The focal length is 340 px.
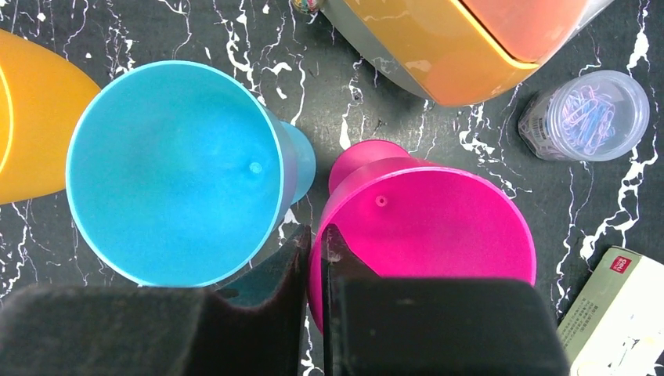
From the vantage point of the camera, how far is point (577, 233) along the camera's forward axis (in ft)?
0.935

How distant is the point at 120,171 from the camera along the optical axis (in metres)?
0.146

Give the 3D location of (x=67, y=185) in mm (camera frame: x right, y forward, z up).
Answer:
(-98, 124, 2)

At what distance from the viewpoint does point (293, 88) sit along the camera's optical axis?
28.1cm

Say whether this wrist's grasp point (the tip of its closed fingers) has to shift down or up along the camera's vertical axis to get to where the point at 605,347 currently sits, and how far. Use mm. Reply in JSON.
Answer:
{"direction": "down", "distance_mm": 103}

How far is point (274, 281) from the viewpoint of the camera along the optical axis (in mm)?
83

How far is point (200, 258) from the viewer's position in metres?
0.151

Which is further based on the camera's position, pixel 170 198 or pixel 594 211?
pixel 594 211

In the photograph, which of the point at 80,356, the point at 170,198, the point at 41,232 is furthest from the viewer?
the point at 41,232

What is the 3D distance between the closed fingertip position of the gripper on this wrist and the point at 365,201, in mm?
66

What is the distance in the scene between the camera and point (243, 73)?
0.921 ft

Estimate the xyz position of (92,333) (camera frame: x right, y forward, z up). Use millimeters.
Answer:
(-22, 30, -13)

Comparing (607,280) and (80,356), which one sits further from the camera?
(607,280)

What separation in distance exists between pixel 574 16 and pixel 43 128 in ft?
0.617

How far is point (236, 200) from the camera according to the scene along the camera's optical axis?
215mm

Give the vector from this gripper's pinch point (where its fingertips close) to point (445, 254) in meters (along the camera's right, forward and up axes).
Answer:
(0.066, 0.023, -0.015)

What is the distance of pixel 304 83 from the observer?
0.918 ft

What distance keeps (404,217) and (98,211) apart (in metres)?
0.150

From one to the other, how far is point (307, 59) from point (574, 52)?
8.46 inches

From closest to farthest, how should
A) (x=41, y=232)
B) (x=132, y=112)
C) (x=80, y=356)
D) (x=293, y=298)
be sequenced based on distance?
(x=80, y=356) < (x=293, y=298) < (x=132, y=112) < (x=41, y=232)

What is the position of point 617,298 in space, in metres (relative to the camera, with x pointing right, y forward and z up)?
(0.216, 0.255, -0.082)

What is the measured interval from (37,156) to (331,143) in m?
0.191

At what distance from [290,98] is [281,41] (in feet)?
0.151

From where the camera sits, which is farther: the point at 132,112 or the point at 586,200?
the point at 586,200

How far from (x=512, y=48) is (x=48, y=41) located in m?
0.355

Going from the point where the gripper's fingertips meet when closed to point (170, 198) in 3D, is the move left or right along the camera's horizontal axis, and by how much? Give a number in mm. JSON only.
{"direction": "left", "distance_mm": 77}

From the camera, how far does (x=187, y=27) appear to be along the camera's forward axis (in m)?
0.278
